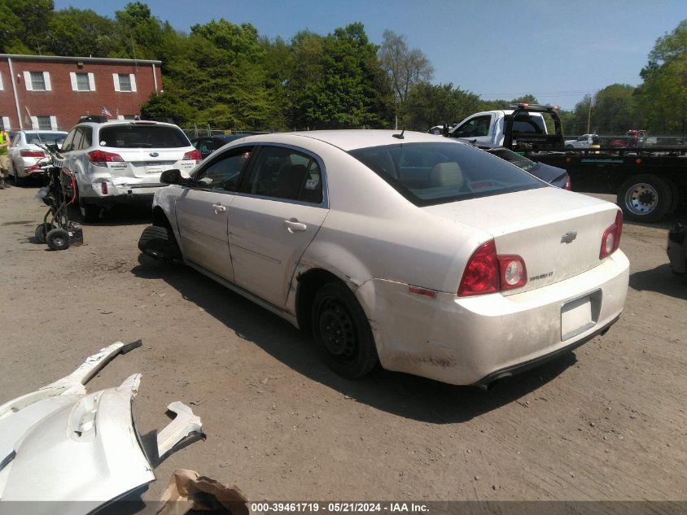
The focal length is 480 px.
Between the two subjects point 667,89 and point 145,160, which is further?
point 667,89

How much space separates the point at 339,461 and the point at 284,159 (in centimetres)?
231

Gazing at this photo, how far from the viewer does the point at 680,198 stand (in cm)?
819

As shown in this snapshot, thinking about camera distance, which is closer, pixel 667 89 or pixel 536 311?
pixel 536 311

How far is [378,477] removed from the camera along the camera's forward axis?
242cm

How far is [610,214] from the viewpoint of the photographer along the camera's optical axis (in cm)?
314

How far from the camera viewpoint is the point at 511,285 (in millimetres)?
2601

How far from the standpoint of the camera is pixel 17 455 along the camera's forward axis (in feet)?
6.04

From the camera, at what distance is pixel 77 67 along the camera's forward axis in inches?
1500

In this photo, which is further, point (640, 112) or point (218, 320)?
point (640, 112)

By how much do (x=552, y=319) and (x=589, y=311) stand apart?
423mm

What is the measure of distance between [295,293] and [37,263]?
182 inches

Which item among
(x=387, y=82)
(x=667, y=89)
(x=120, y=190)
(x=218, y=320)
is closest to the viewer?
(x=218, y=320)

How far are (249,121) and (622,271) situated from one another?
45.5m

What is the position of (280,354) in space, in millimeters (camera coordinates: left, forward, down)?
(486, 3737, 747)

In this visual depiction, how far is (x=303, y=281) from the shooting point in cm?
341

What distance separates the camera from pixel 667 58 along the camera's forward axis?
5197 centimetres

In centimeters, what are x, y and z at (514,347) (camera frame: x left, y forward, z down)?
(-90, 256, 48)

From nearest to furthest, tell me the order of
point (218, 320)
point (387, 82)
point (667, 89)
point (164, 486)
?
point (164, 486), point (218, 320), point (667, 89), point (387, 82)

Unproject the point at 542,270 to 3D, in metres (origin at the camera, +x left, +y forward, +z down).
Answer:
(-1.12, 2.73, 0.07)

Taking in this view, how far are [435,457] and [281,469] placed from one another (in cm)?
81

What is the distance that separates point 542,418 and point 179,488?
2051 millimetres

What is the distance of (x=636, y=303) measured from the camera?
473cm
